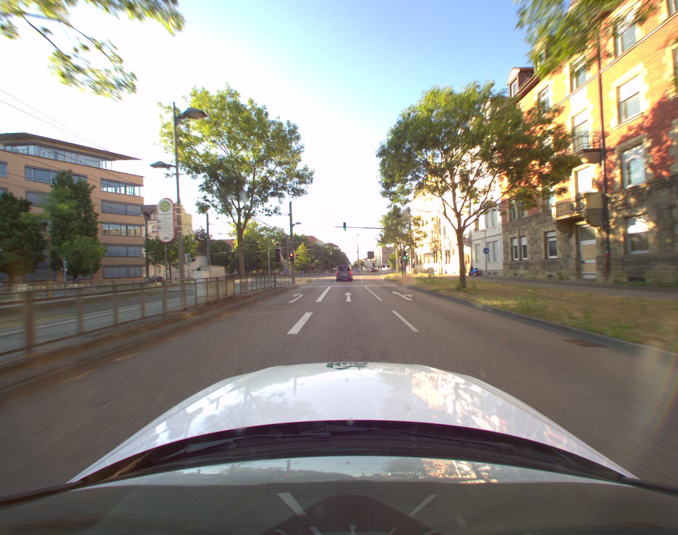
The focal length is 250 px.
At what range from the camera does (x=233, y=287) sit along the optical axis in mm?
11178

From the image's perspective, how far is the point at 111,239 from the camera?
41484mm

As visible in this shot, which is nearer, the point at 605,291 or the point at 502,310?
the point at 502,310

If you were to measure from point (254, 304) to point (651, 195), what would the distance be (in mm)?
19759

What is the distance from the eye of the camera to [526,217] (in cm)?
2070

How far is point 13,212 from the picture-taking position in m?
29.2

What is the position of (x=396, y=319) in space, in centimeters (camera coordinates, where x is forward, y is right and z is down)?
(759, 157, 157)

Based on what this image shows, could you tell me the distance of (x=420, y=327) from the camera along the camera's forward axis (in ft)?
21.3

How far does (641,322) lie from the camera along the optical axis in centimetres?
565

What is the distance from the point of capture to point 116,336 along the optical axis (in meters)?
5.08

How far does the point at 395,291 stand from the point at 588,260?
40.2ft

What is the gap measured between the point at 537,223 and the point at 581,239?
12.1 ft

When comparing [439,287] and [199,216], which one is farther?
[439,287]

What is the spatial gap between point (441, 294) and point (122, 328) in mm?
12311

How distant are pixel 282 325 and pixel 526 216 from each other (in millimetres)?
22776

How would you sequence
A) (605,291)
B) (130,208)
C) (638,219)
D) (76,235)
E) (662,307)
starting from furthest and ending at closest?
1. (130,208)
2. (76,235)
3. (638,219)
4. (605,291)
5. (662,307)

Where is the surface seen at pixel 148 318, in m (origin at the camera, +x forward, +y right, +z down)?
(6.12, -4.72, 1.24)

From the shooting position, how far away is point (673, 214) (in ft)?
37.9

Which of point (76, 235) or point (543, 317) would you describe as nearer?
point (543, 317)

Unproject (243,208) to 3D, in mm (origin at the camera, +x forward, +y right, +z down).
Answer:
(14109, -5570, -3160)

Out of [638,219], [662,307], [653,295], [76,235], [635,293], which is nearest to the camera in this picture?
[662,307]

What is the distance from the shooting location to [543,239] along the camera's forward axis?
19182 mm

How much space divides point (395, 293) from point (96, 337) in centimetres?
1306
